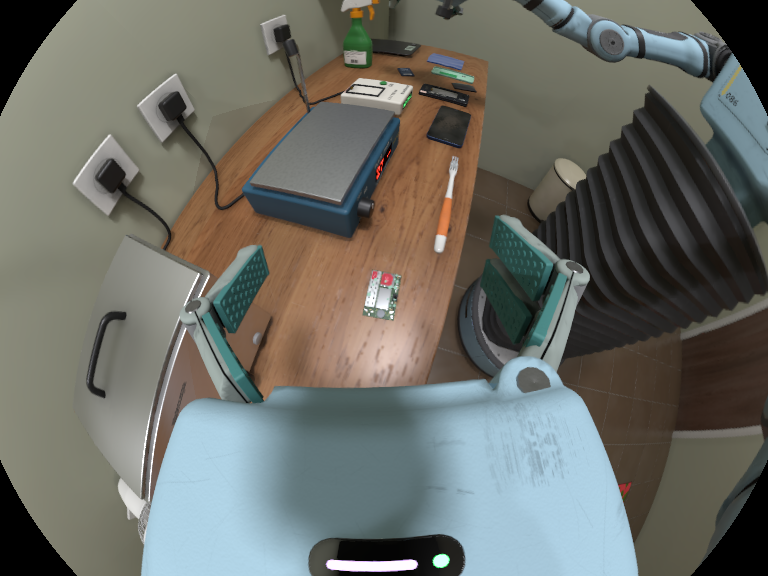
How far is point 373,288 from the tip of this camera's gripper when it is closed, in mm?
175

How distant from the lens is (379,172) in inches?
13.15

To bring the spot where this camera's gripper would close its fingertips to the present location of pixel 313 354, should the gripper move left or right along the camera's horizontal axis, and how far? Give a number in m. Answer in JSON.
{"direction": "left", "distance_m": 0.077}

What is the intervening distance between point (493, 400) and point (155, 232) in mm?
501

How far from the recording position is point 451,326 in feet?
3.554

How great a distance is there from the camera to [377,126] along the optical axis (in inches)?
12.05

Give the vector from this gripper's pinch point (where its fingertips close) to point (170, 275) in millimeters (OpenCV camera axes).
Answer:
(-164, 8, 21)

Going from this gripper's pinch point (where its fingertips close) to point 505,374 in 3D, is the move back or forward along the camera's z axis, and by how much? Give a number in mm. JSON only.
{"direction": "back", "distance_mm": 85}

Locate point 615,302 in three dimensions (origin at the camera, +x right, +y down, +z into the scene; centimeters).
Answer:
(41.7, 2.6, 32.1)

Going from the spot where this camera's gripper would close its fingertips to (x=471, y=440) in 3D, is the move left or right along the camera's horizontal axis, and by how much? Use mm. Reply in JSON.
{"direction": "right", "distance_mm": 17}

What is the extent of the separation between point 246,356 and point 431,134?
1.496 feet

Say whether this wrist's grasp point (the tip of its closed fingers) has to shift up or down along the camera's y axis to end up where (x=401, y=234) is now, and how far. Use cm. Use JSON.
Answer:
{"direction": "up", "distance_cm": 5.4}

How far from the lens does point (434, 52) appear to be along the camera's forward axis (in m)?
0.608

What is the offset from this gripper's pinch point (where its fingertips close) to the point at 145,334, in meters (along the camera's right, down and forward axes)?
(-0.182, 0.054, 0.004)

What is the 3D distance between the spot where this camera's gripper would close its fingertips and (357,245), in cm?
20.2

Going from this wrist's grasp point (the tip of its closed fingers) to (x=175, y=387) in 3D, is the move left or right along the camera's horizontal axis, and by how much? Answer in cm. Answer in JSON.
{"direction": "left", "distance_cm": 15.5}

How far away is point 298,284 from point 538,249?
0.275 m

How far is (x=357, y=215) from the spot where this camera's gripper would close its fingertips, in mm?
190

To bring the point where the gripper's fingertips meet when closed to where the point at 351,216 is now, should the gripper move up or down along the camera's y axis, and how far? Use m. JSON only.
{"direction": "up", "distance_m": 0.065}

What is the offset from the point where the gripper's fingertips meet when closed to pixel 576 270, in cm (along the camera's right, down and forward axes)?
(7.4, 1.1, -5.6)
